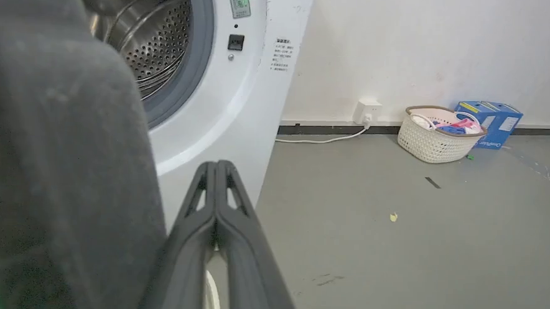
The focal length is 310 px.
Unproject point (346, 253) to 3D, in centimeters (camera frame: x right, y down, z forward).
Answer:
(17.4, 25.2, 80.2)

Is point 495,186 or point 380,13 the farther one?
point 495,186

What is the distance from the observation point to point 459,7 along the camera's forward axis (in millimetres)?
1185

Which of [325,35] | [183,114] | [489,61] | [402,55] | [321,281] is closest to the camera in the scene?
[183,114]

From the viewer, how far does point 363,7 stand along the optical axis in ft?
3.439

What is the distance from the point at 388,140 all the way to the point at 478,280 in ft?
2.228

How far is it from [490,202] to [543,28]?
0.847 m

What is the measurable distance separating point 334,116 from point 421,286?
0.695 m

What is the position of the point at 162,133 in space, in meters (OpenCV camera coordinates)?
(-0.180, -0.033, 0.464)

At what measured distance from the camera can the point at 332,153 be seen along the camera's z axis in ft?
3.926

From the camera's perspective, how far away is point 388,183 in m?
1.113

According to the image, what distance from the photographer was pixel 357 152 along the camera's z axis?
1.245 m

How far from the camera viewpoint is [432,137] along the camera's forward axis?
1.238 m

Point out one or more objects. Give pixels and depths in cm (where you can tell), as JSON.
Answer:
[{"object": "cream basket", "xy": [441, 142], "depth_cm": 124.1}, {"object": "washing machine door", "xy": [3, 153]}, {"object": "blue box", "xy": [490, 116], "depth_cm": 139.9}]

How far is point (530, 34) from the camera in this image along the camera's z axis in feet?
4.591

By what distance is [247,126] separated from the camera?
49.6 centimetres

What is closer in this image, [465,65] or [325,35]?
[325,35]

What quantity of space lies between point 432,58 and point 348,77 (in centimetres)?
35.6
